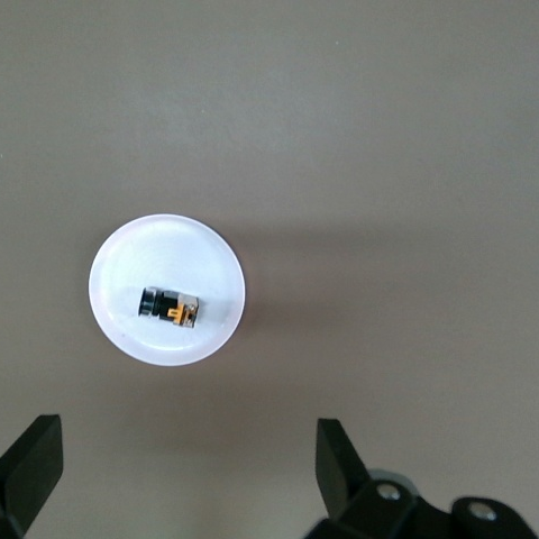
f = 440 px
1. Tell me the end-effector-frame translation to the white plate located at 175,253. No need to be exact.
left 2 inches, up 2 inches, forward 14 inches
